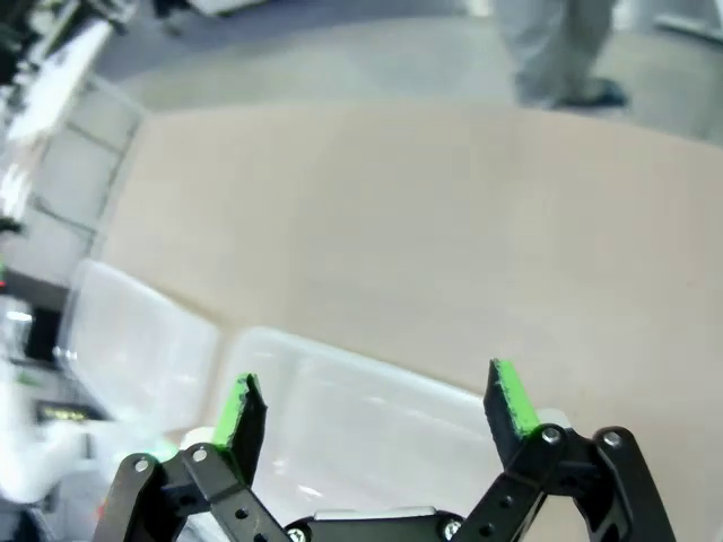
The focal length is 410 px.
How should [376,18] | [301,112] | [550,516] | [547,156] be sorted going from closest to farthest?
[550,516]
[547,156]
[301,112]
[376,18]

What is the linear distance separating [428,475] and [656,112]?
4.283ft

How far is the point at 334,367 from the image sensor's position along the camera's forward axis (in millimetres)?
480

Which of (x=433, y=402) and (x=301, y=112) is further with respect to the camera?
(x=301, y=112)

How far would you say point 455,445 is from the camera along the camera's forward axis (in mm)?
398

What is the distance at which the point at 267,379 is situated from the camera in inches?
20.38

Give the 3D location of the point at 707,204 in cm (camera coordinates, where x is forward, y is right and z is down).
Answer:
(33.6, 38.7, -8.3)

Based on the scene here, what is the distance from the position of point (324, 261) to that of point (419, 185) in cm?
15.3

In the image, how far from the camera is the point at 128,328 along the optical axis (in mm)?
680

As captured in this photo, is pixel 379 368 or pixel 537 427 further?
pixel 379 368

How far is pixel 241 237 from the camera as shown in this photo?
596 mm

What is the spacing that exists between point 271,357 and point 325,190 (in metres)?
0.236

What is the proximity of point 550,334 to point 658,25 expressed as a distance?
153.6 cm

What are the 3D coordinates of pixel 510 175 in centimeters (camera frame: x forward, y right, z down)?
(44.5, 17.2, -12.0)

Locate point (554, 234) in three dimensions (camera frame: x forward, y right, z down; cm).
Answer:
(40.8, 20.7, -4.8)

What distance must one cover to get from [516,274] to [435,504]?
26.2 centimetres

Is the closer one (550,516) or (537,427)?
(537,427)

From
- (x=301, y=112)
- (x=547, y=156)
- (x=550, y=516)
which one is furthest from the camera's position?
(x=301, y=112)

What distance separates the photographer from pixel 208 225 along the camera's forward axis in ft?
2.089

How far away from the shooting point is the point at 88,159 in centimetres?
214.5

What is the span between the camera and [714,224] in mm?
328

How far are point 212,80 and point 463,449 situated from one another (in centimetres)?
227.1

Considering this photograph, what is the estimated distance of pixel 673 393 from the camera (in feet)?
1.027
